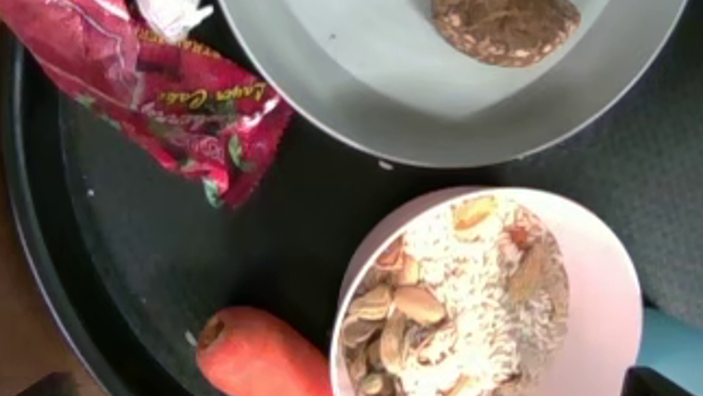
[request] please estimate depth for the red wrapper at (127,53)
[reply] 235 millimeters
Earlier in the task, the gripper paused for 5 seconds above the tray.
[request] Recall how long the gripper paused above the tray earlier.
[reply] The gripper paused above the tray for 5 seconds.
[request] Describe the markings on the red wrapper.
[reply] Yellow lettering and green leaf shapes
[request] Distance from the carrot at (279,377) to the spot at (506,9)?
[reply] 155 millimeters
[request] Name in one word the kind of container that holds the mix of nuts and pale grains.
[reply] Bowl
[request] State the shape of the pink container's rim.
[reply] Round
[request] Is point (233,294) in front of the spot at (506,9), as seen from the camera? Reply YES or NO.
[reply] NO
